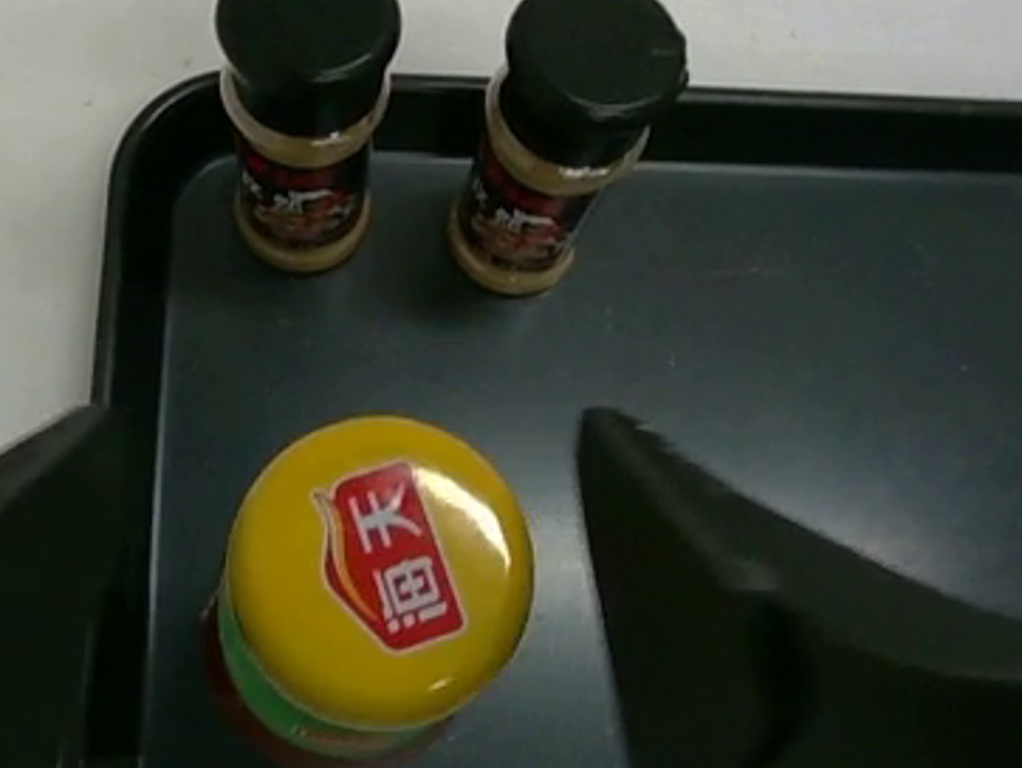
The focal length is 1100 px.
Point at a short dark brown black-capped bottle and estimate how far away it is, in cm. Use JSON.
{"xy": [580, 91], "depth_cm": 24.0}
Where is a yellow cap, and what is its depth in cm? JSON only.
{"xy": [379, 571], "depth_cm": 15.6}
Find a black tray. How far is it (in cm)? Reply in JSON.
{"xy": [944, 326], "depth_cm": 34.5}
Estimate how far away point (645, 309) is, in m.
0.338
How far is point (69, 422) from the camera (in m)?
0.139
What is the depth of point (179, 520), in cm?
30.4
